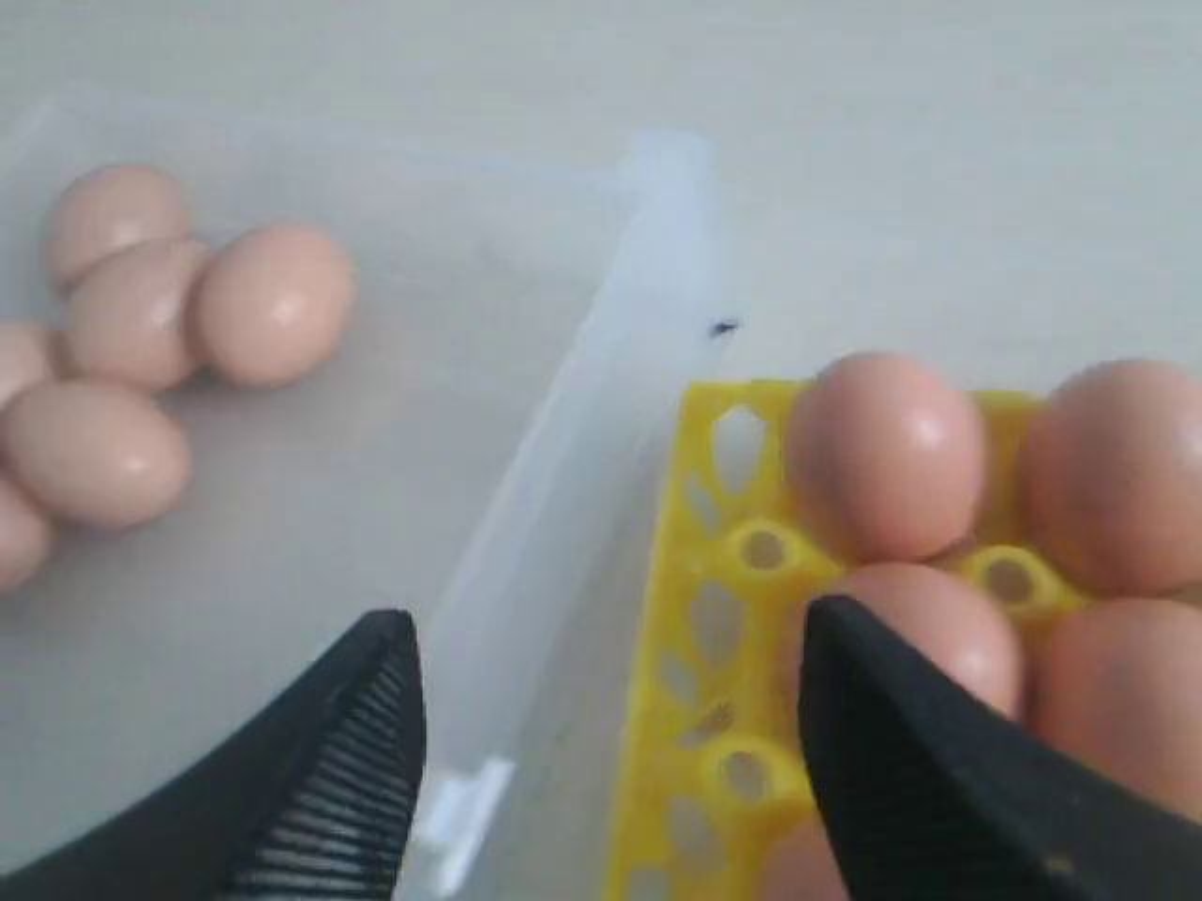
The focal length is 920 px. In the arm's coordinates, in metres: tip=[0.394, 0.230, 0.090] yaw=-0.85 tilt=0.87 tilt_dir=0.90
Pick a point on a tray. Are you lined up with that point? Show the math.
Tray: pixel (686, 618)
Where the gripper would land, going straight down: (676, 761)
Offset right in the picture ≈ 0.003 m
Offset up in the picture ≈ 0.029 m
Picture right, in the arm's axes = (cos(yaw), sin(yaw)) = (cos(-0.85), sin(-0.85)) = (0.660, -0.751)
Picture up, in the arm's axes = (-sin(yaw), cos(yaw)) = (0.751, 0.660)
Move = offset right × picture right + offset up × picture up = 0.003 × (0.660, -0.751) + 0.029 × (0.751, 0.660) = (0.024, 0.017) m
Goal = tip + move = (0.394, 0.230) + (0.024, 0.017) = (0.418, 0.247) m
Distance to move = √(0.024² + 0.017²) = 0.029 m
Lined up (within 0.02 m)? 0.029 ≥ 0.02, so no
